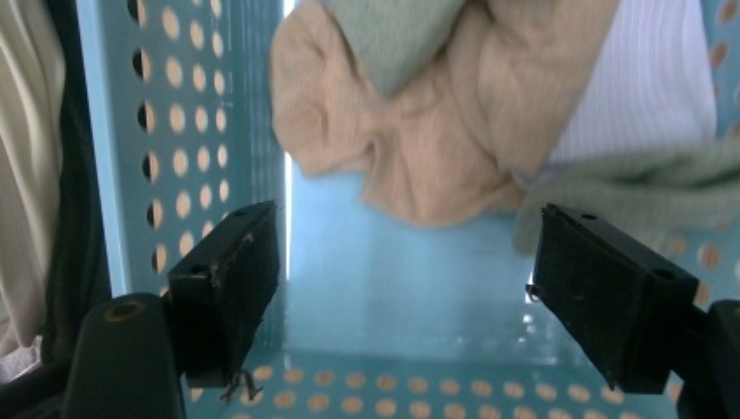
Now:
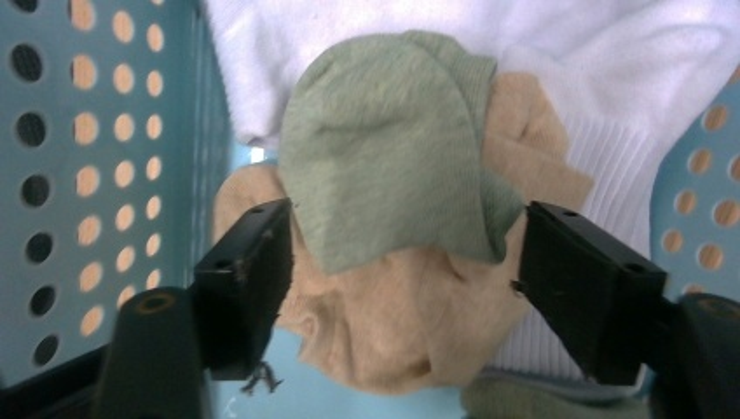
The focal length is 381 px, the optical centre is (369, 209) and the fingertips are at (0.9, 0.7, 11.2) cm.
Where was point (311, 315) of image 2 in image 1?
[372, 141]
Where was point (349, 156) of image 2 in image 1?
out of view
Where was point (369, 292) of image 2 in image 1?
[424, 124]
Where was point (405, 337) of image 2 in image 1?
[463, 165]
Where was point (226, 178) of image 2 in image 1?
[278, 25]
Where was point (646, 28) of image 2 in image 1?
out of view
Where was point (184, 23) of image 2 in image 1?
out of view
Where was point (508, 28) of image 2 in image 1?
out of view
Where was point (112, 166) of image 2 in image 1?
out of view
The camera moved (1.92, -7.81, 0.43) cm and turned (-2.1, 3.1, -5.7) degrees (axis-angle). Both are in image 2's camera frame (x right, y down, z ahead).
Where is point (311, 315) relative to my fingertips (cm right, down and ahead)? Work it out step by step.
Match in image 1: (372, 141)
Lens distortion: small
Without the rotation = (372, 141) rotated by (2.1, -3.1, 5.7) degrees = (359, 126)
Shift in y = 126 − 315 = -189 px
Pixels from centre = 126 − 209 = -83 px
Depth = (focal length × move down − pixels from centre × move ahead) ÷ shift = (381 × (-7.81) − (-83) × 0.43) ÷ (-189) = (-2975.61 − (-35.69)) ÷ (-189) = -2939.92 ÷ (-189) = 15.6 cm
Right of the camera = (x − centre x) × depth ÷ focal length = (311 − 369) × 15.6 ÷ 381 = -2.4 cm
Down from the camera = (y − centre y) × depth ÷ focal length = (315 − 209) × 15.6 ÷ 381 = 4.3 cm
From the fingertips = (right, down, depth) − fingertips = (-2.4, 4.3, 15.6) − (0.9, 0.7, 11.2) = (-3.3, 3.6, 4.4) cm
Is that point where the fingertips would close? no
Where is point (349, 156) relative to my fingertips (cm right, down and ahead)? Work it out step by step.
Match in image 1: out of view, so can't triangulate
Depth ≈ 10.6 cm
Right of the camera = (x − centre x) × depth ÷ focal length = (349 − 369) × 10.6 ÷ 381 = -0.6 cm
Down from the camera = (y − centre y) × depth ÷ focal length = (156 − 209) × 10.6 ÷ 381 = -1.5 cm
From the fingertips = (right, down, depth) − fingertips = (-0.6, -1.5, 10.6) − (0.9, 0.7, 11.2) = (-1.5, -2.2, -0.6) cm
Is that point where the fingertips would close? no
